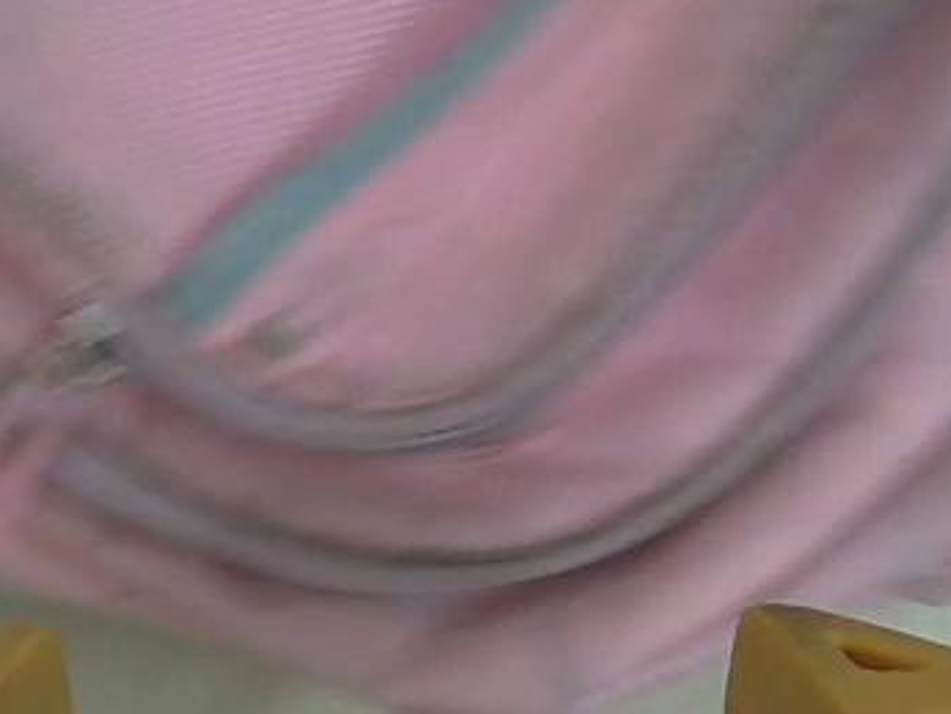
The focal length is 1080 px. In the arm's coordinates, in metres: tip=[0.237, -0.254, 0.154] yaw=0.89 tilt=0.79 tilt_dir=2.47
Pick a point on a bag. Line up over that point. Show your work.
Bag: pixel (431, 158)
Where the gripper would land: (395, 653)
Offset right in the picture: about 0.005 m
Offset up in the picture: about 0.073 m
Picture right, in the arm's axes = (cos(yaw), sin(yaw)) = (cos(0.89), sin(0.89)) = (0.629, 0.777)
Picture up, in the arm's axes = (-sin(yaw), cos(yaw)) = (-0.777, 0.629)
Move = offset right * picture right + offset up * picture up = 0.005 * (0.629, 0.777) + 0.073 * (-0.777, 0.629) = (-0.054, 0.050) m
Target = tip + move = (0.237, -0.254) + (-0.054, 0.050) = (0.183, -0.204) m
Length of the move = sqrt((-0.054)^2 + 0.050^2) = 0.074 m
Lined up to begin with (within 0.02 m)? 0.074 >= 0.02, so no
